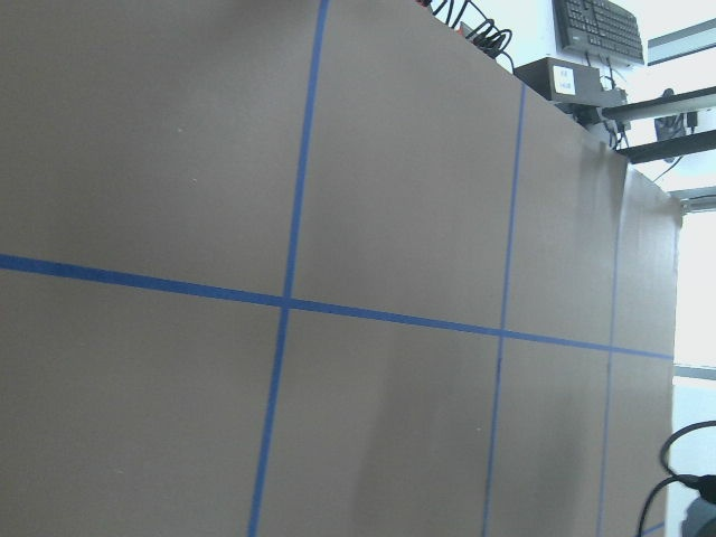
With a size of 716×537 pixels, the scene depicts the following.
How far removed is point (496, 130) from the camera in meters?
0.785

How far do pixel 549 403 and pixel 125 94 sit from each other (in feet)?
2.550

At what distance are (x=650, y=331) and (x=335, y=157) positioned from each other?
0.962m

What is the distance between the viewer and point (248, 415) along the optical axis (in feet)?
1.670

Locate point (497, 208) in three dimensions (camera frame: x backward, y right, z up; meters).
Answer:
(-0.783, 0.210, 0.094)

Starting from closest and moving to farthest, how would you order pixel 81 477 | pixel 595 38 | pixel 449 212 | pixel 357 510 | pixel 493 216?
pixel 81 477
pixel 357 510
pixel 449 212
pixel 493 216
pixel 595 38

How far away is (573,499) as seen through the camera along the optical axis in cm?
94.3

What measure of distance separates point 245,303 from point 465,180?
38.7cm

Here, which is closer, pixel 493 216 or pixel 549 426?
pixel 493 216

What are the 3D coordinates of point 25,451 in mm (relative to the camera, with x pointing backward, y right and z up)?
(-379, -244, -133)

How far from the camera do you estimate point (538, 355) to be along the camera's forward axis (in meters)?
0.850

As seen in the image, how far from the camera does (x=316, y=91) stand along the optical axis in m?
0.560

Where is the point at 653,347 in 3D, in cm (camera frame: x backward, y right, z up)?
(-120.9, 69.0, -17.9)

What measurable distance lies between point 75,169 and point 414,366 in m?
0.440

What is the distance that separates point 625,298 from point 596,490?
1.293 ft

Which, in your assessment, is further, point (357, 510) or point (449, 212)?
point (449, 212)

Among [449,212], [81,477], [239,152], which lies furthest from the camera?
[449,212]

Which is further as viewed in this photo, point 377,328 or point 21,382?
point 377,328

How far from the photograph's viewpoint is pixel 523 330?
2.690 ft

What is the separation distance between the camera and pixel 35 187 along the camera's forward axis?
378 millimetres

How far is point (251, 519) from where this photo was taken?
50.1 cm

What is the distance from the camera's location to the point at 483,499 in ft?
2.450

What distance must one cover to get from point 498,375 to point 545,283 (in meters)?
0.194
